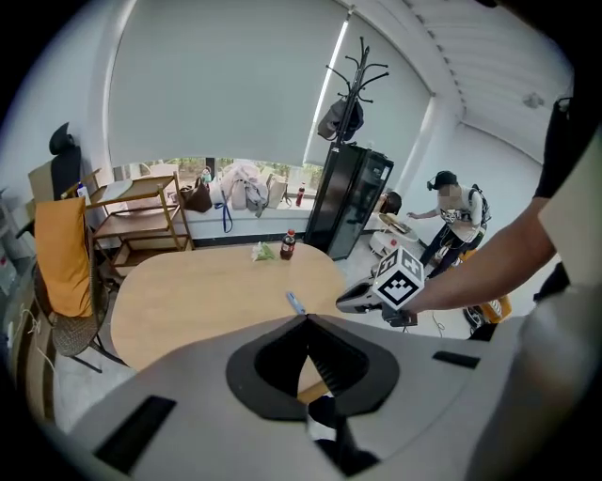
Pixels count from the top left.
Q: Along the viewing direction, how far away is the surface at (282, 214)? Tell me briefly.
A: 128.5 cm from the camera.
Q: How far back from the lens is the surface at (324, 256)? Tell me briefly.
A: The camera is 77.3 cm from the surface at (324, 256).
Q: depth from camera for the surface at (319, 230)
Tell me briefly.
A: About 116.1 cm.
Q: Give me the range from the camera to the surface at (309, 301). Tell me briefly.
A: Its depth is about 53.0 cm.
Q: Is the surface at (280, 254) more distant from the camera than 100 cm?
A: No.
